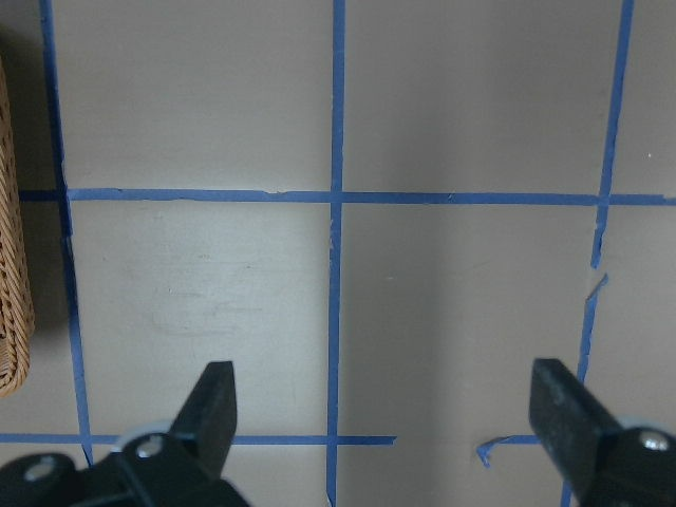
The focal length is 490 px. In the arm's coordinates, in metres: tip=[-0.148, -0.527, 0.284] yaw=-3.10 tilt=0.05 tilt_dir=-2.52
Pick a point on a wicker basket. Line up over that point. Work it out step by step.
Wicker basket: pixel (12, 280)
Where the gripper would land: (354, 236)
Offset right in the image: about -0.265 m
Offset up in the image: about -0.019 m
Image right, in the arm's axes = (cos(yaw), sin(yaw)) = (cos(-3.10), sin(-3.10)) = (-0.999, -0.042)
Image up, in the arm's axes = (-sin(yaw), cos(yaw)) = (0.042, -0.999)
Move = offset right * image right + offset up * image up = -0.265 * (-0.999, -0.042) + (-0.019) * (0.042, -0.999) = (0.264, 0.030) m
New position = tip + move = (-0.148, -0.527) + (0.264, 0.030) = (0.116, -0.497) m
Distance to move = sqrt(0.264^2 + 0.030^2) = 0.266 m
Lined up already (within 0.02 m)? 0.266 >= 0.02, so no
